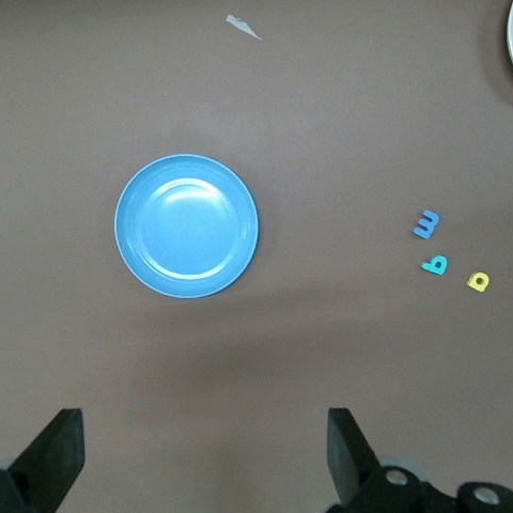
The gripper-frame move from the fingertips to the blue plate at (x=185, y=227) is 58 mm left, 73 mm up and 431 mm forward.
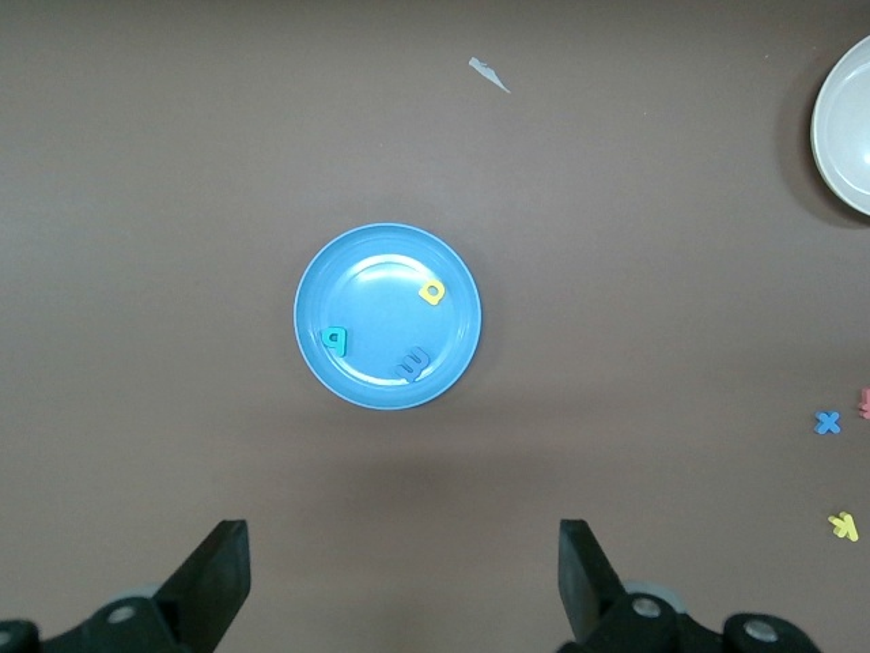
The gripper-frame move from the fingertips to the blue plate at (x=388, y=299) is 46 mm left, 61 mm up and 416 mm forward.
